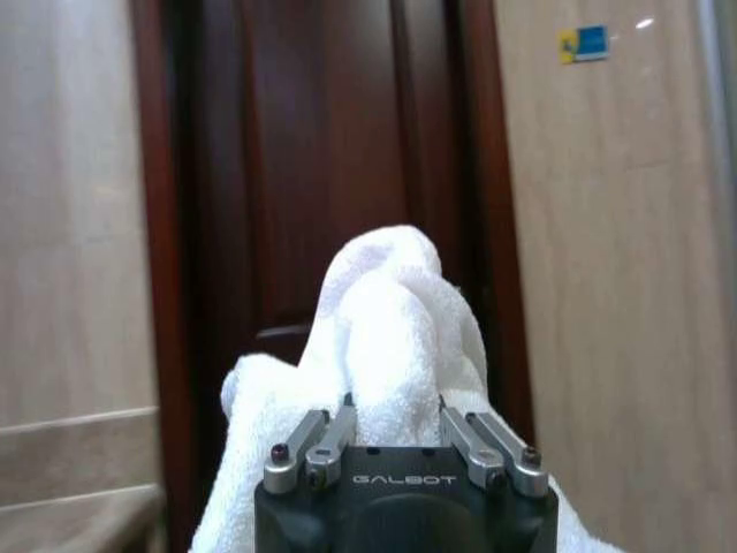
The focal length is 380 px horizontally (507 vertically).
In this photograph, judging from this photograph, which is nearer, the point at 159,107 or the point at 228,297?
the point at 159,107

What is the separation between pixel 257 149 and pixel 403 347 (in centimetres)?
85.7

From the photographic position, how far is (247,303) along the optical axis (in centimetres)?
92.9

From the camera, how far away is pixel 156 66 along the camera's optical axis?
823mm

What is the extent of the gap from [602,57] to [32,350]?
54.52 inches

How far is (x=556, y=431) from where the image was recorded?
33.66 inches

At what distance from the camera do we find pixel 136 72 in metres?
0.820

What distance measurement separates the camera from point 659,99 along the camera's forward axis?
0.898 m

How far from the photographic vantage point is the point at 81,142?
2.759ft

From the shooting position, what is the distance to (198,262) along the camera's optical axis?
907 mm

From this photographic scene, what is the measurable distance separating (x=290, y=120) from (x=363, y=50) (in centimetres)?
23.1

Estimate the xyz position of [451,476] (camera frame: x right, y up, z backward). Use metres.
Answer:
(0.027, -0.051, -0.131)

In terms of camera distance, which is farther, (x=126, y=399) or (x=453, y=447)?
(x=126, y=399)

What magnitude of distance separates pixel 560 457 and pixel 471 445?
852mm

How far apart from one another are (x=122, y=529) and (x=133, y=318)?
32.0 cm

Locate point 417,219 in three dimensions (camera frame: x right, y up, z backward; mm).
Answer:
(109, 115, -940)

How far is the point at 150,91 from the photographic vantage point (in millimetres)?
819

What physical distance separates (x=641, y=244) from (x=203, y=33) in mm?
1137

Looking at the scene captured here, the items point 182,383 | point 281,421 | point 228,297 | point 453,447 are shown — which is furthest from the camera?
point 228,297

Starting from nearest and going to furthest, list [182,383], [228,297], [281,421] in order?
[281,421]
[182,383]
[228,297]

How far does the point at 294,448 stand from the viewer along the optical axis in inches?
5.52

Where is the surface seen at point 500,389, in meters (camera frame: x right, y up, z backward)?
(0.288, -0.185, -0.854)

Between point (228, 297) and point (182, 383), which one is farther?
point (228, 297)
